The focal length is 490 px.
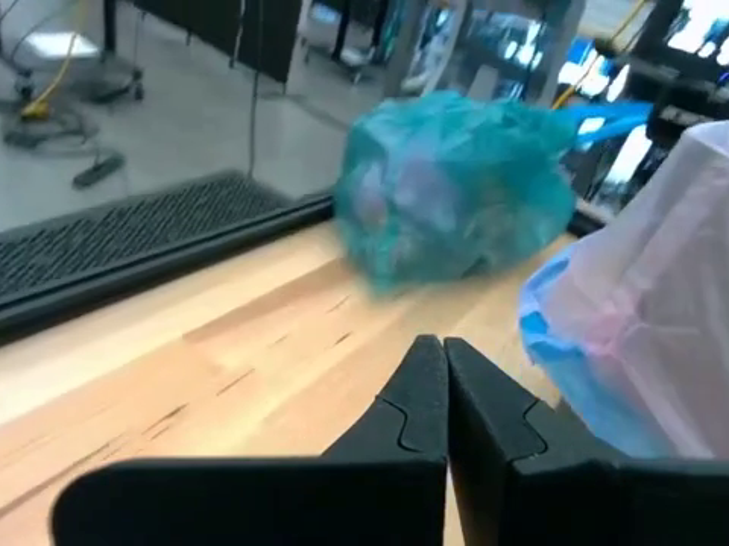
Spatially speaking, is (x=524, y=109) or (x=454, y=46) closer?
(x=524, y=109)

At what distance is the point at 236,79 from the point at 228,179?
2.710 meters

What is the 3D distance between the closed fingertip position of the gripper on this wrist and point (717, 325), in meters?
0.125

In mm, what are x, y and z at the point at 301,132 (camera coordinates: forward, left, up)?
(2927, 363, 821)

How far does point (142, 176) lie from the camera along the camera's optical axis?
2.066m

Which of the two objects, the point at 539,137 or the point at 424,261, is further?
the point at 539,137

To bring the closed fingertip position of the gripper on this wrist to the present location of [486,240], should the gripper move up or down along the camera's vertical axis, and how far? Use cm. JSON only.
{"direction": "up", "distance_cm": 5.4}

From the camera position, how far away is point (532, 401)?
0.071m

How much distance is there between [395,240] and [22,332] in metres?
0.279

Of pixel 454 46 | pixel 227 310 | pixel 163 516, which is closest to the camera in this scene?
pixel 163 516

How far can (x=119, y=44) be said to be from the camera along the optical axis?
10.461 ft

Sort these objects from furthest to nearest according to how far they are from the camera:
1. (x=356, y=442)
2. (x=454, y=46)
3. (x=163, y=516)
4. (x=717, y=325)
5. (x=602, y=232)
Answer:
(x=454, y=46), (x=602, y=232), (x=717, y=325), (x=356, y=442), (x=163, y=516)

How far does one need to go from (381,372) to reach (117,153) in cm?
215.1

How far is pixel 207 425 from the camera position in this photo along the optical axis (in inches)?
11.61

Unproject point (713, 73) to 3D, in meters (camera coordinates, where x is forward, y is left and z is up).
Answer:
(0.869, -0.655, 0.376)

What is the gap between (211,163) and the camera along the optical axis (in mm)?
2325

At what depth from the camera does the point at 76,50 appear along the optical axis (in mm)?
2561

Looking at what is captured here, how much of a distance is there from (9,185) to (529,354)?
6.721 ft

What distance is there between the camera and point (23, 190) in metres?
1.785

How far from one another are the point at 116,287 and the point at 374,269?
0.653 feet

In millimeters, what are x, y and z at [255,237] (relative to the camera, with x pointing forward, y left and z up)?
(455, 97, 32)

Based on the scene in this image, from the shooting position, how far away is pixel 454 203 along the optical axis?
486mm

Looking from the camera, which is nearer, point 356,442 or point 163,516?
point 163,516

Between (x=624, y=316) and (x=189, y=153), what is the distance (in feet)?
7.871

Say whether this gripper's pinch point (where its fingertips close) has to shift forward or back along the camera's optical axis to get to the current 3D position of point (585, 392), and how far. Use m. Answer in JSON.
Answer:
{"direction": "forward", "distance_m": 0.106}

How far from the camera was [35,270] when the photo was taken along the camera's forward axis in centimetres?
64.4

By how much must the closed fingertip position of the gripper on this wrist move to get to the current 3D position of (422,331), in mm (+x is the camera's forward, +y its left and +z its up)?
(310, -31, -30)
